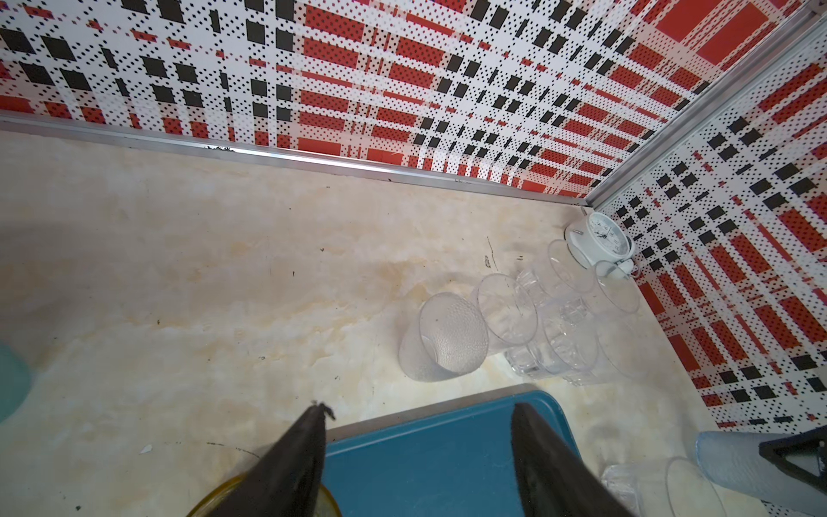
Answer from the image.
Would a ruler show the clock as wider than 300 millimetres? Reply YES or NO.
Answer: NO
Let me know the depth of the clock. In mm, please. Roughly is fine. Write numbers in words.
Answer: five hundred fifty-two millimetres
